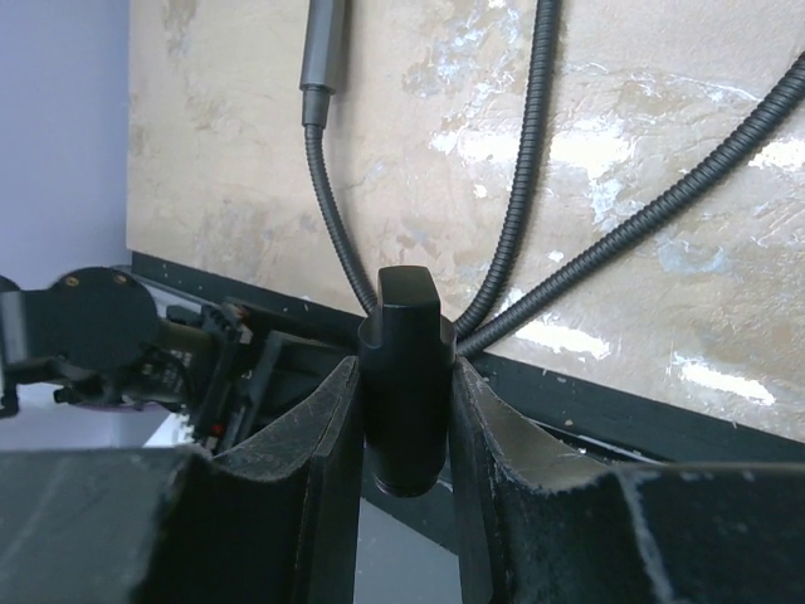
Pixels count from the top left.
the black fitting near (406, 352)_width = 23 millimeters
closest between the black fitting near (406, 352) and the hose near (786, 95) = the black fitting
